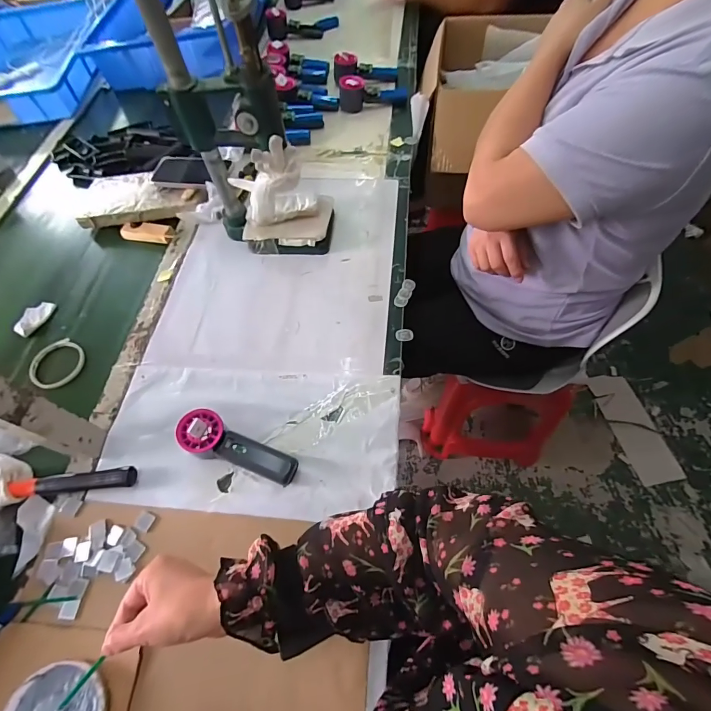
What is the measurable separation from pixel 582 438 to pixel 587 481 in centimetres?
13.7

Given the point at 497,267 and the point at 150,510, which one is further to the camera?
the point at 497,267

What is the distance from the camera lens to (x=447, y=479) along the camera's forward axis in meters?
1.199

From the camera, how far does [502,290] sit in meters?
0.689

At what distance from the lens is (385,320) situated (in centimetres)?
62.3

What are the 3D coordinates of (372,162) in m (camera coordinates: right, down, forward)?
(0.036, -0.407, 0.842)

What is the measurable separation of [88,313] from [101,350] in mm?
94

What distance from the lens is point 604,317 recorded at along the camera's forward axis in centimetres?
67.9

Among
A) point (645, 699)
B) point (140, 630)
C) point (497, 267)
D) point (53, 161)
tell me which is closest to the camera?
point (645, 699)

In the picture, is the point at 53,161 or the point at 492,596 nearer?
the point at 492,596

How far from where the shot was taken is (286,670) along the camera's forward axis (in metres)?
0.399

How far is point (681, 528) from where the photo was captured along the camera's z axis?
3.485 ft

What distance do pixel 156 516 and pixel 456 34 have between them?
1249 mm

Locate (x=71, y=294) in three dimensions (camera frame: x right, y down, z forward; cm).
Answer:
(-52.0, -11.0, 71.3)

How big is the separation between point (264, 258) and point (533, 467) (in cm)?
100.6

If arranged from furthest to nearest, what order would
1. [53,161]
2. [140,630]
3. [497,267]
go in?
1. [53,161]
2. [497,267]
3. [140,630]

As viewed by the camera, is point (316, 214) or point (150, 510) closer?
point (150, 510)

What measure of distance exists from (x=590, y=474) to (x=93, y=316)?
1340mm

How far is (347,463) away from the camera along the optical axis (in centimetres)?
50.9

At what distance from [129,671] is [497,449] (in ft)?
3.579

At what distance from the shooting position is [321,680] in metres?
0.390

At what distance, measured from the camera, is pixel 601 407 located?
4.182ft

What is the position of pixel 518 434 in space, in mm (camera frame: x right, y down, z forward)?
(511, 252, 1210)
